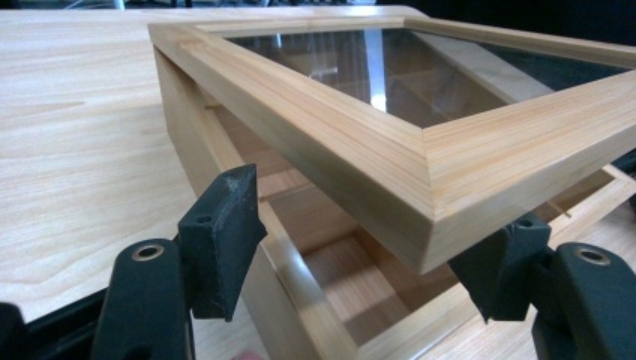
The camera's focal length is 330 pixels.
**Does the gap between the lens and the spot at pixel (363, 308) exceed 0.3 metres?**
No

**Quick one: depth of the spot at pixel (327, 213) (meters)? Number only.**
0.19

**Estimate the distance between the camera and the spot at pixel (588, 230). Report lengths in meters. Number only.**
0.27

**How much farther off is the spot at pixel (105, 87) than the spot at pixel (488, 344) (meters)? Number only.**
0.10

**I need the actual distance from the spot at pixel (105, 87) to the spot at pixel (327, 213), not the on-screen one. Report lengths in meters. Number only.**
0.24

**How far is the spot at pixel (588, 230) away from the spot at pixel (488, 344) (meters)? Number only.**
0.16

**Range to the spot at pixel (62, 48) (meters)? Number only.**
0.32

